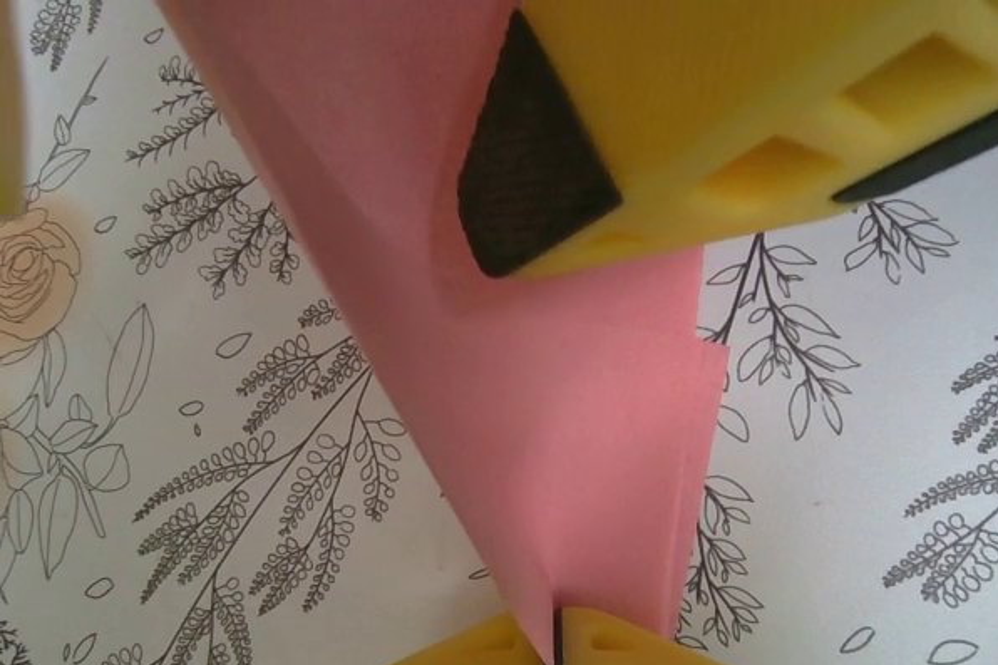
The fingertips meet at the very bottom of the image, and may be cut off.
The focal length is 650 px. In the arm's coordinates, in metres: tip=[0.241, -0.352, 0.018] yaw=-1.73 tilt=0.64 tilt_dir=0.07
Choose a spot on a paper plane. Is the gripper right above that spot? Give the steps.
Paper plane: pixel (553, 419)
Spot straight below the gripper: (558, 637)
Gap right in the image ≈ 0.000 m
Gap up in the image ≈ 0.031 m
Image right, in the arm's axes = (cos(yaw), sin(yaw)) = (cos(-1.73), sin(-1.73)) = (-0.159, -0.987)
Image up, in the arm's axes = (-sin(yaw), cos(yaw)) = (0.987, -0.159)
Move = gap right × image right + gap up × image up = 0.000 × (-0.159, -0.987) + 0.031 × (0.987, -0.159) = (0.031, -0.005) m
Goal = tip + move = (0.241, -0.352) + (0.031, -0.005) = (0.272, -0.357) m
Length of the move = √(0.031² + (-0.005)²) = 0.031 m
Lined up (within 0.02 m)? 0.031 ≥ 0.02, so no
